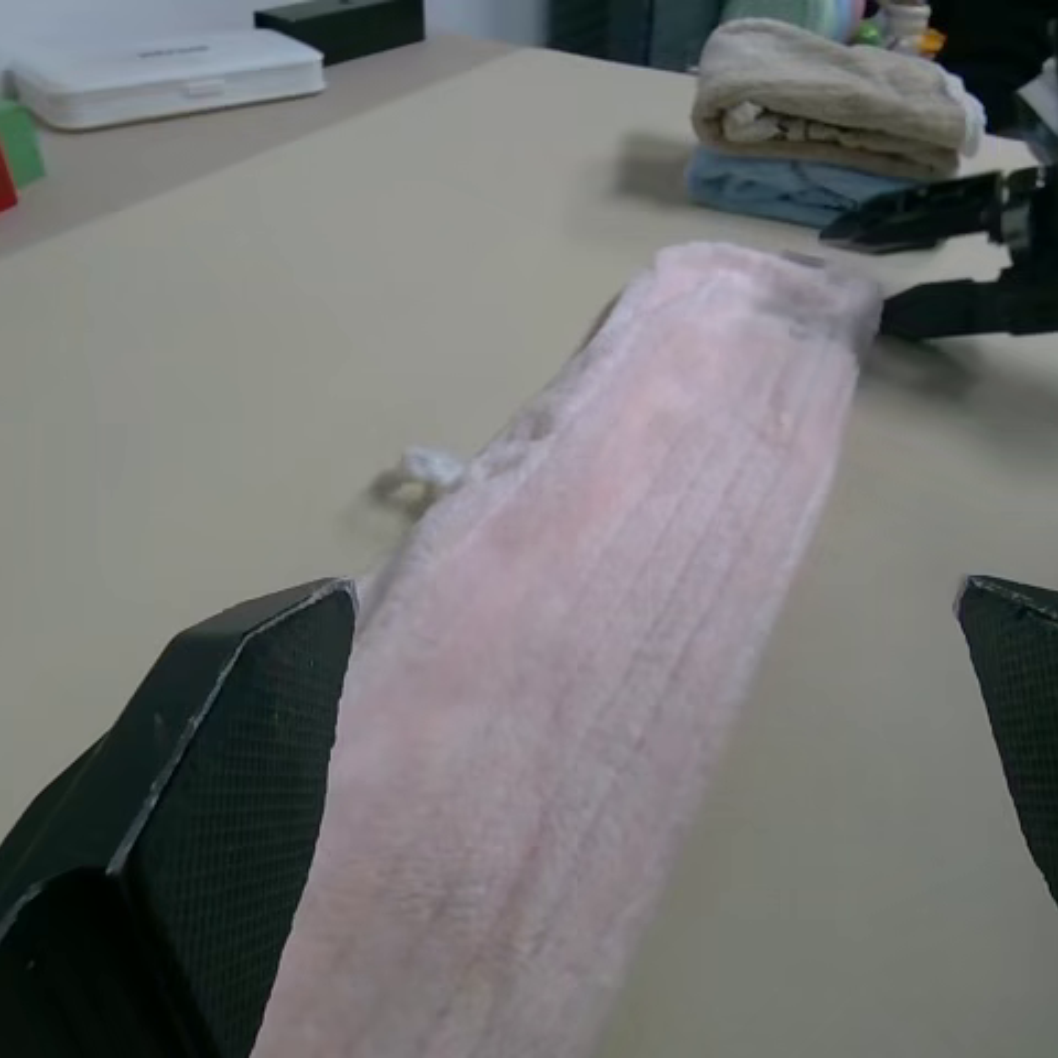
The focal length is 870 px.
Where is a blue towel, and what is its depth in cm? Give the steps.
Pixel: (801, 192)
Edges: (792, 222), (802, 161)
Apparent span = √((802 − 792)² + (222 − 161)²) = 62 px
Physical span ≈ 3.4 cm
Depth = focal length × physical span / apparent span = 870 × 3.4 / 62 = 47.7 cm
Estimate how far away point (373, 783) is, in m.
0.207
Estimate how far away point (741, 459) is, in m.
0.317
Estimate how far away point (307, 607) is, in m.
0.088
